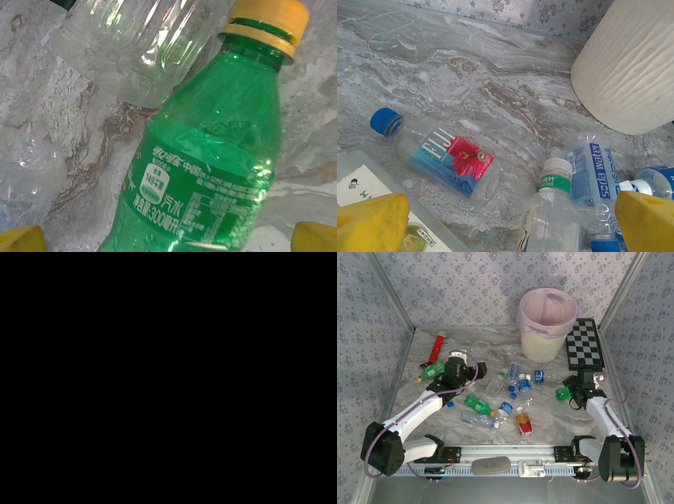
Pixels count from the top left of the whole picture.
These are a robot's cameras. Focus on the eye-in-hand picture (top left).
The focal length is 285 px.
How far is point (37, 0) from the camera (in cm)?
21.0
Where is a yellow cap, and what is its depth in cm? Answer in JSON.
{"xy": [270, 15], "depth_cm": 10.1}
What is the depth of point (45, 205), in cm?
18.9
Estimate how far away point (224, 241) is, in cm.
10.3
